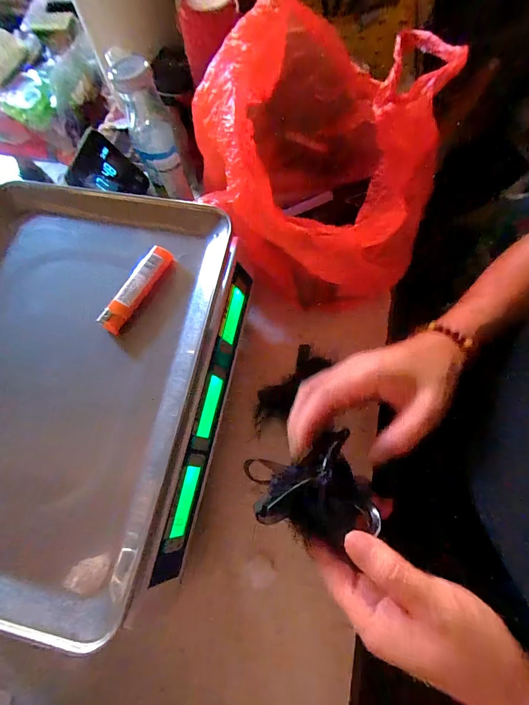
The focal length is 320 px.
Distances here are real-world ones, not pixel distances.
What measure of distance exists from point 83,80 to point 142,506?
4.677 ft

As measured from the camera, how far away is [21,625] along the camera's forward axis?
198mm

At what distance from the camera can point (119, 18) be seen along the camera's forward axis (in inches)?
17.23

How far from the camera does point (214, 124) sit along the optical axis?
218 millimetres

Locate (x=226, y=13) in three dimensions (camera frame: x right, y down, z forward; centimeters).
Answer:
(-3.9, -35.6, 33.4)

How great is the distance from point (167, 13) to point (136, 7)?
0.135 ft

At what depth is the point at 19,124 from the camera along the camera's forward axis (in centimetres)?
121.0

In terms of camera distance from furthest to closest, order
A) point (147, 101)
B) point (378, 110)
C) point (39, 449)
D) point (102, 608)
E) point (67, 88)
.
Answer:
point (67, 88), point (147, 101), point (378, 110), point (39, 449), point (102, 608)

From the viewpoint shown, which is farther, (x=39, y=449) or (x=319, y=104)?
(x=319, y=104)

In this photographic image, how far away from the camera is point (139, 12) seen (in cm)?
42.2

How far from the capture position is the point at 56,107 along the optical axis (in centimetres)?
105.8

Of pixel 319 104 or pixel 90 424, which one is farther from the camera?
pixel 319 104

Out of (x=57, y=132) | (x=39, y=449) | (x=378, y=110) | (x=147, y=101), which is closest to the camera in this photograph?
(x=39, y=449)

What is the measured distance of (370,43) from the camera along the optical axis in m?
0.447

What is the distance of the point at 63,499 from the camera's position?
234 mm

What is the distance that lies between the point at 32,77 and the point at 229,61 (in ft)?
5.184

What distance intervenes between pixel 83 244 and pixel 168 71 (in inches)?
15.44

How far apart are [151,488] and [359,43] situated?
0.615 m

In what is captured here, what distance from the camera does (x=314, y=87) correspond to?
344mm

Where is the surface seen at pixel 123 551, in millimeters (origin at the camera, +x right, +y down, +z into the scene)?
(-99, 139, 223)

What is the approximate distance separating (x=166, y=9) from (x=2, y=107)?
1.211 metres

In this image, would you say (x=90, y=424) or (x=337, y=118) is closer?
(x=90, y=424)

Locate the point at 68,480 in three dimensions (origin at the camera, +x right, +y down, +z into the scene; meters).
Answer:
(-0.148, 0.097, 0.240)
